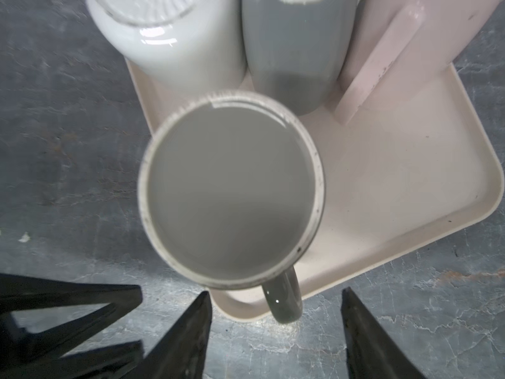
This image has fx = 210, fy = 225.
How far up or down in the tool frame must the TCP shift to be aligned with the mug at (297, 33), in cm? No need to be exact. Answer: 10 up
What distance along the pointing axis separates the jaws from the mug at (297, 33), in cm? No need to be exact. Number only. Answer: 7
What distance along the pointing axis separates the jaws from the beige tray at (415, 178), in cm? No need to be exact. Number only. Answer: 11
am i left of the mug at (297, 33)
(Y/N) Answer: Y
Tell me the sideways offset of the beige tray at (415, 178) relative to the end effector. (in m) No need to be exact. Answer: 0.13 to the right
